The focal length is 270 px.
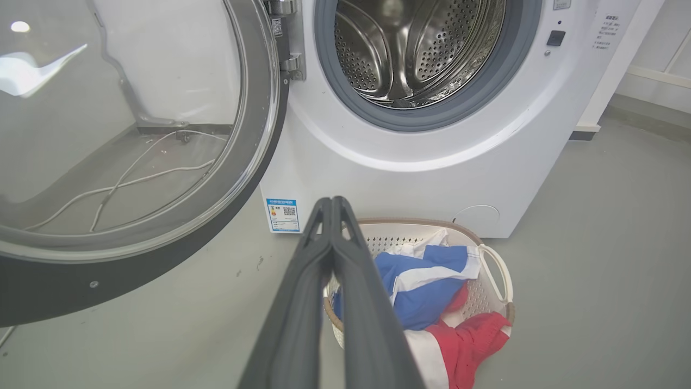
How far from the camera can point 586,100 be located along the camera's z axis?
0.44 metres

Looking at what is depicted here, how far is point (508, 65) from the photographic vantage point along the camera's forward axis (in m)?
0.43

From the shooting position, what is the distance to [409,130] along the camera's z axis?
0.51 m

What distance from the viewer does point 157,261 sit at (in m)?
0.33

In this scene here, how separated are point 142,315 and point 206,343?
0.17 meters

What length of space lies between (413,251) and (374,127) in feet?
0.88

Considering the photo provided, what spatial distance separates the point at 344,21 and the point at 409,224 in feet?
1.87

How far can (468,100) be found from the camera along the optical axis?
469 millimetres

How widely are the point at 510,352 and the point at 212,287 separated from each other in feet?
2.07

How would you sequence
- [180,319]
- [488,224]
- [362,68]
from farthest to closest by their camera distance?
[362,68]
[488,224]
[180,319]

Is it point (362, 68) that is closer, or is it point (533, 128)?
point (533, 128)

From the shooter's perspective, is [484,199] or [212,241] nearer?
[484,199]

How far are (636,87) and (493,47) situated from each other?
1.65m

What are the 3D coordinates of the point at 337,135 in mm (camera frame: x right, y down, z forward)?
(-17, -114, 517)

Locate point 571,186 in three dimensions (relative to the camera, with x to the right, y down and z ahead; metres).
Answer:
(0.772, -0.027, 0.893)

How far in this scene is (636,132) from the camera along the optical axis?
4.006 ft

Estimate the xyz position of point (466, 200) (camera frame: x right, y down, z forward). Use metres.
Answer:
(0.269, 0.013, 0.596)

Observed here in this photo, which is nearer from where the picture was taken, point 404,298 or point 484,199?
point 404,298

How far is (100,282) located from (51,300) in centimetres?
4.1

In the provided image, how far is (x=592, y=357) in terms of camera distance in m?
0.49

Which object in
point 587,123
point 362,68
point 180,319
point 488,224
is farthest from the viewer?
point 587,123

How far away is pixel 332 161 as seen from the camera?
53.5cm

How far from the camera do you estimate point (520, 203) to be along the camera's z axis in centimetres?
60.2
